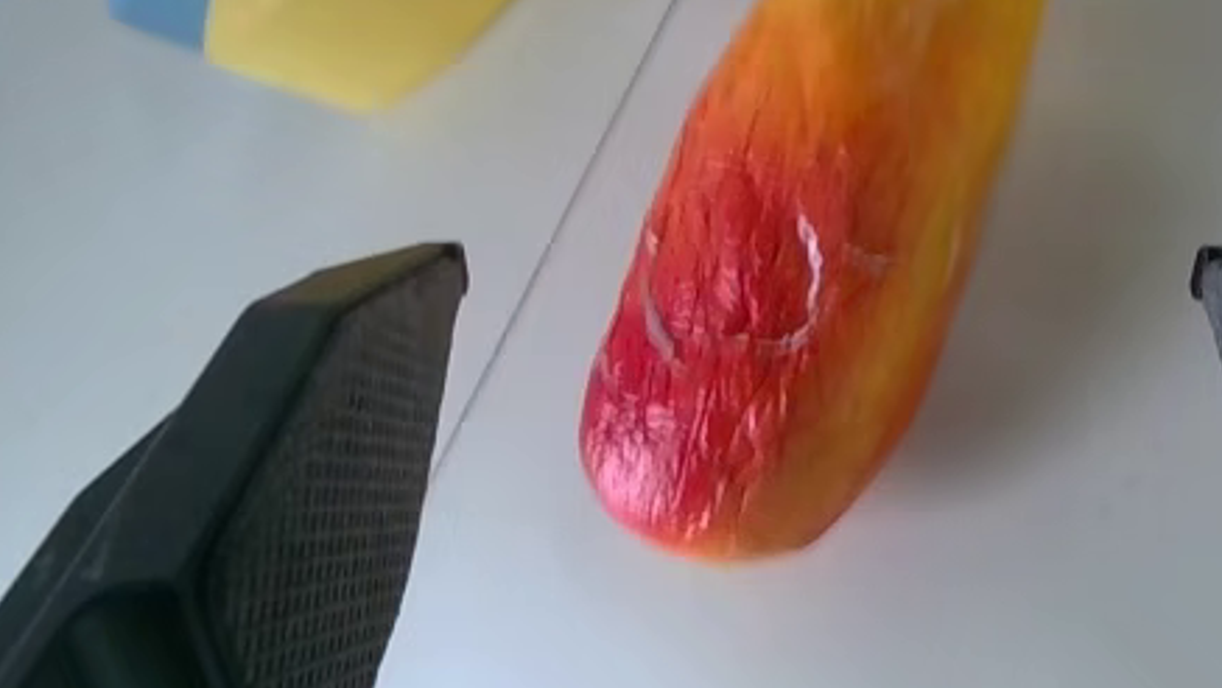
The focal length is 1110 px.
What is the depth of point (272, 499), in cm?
6.4
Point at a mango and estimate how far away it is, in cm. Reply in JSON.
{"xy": [806, 241], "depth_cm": 16.0}
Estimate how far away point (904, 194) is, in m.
0.16
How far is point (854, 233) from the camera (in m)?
0.16
